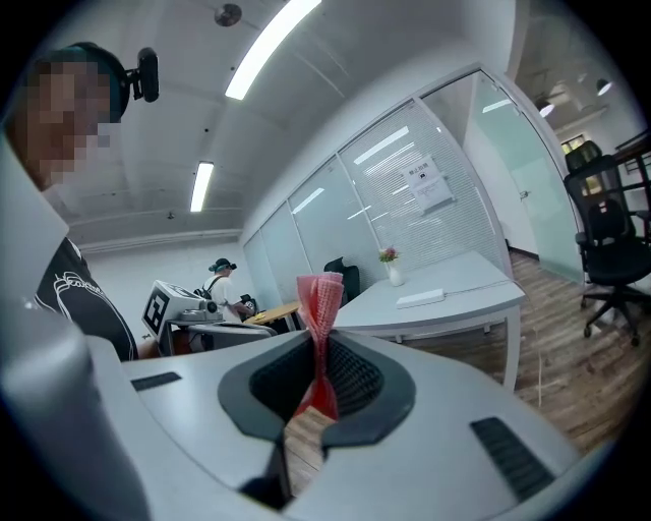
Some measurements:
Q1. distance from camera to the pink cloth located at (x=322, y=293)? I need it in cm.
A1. Roughly 9.9 centimetres.

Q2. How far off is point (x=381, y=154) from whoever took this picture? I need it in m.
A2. Approximately 1.447 metres.

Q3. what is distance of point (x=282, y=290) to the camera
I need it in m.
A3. Close to 2.987 metres.

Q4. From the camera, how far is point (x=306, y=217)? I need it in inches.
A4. About 89.9 inches from the camera.

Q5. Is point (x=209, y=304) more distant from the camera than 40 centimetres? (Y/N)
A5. N

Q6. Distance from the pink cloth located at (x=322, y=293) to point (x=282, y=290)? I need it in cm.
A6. About 306.8 centimetres, straight-line.

